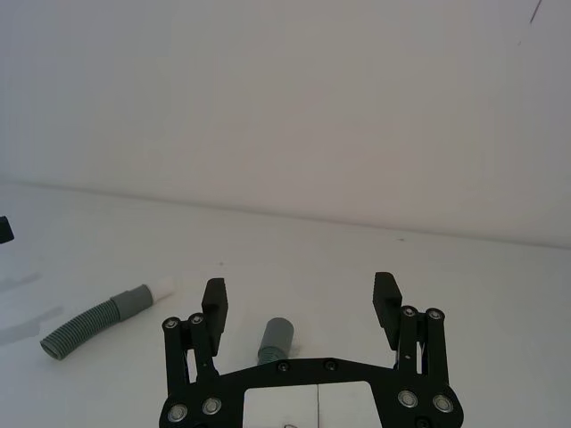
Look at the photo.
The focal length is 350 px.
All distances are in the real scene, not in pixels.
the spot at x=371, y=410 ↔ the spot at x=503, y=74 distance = 50.9 cm.
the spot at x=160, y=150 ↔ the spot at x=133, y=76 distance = 12.2 cm.
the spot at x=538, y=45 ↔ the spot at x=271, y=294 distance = 46.1 cm.
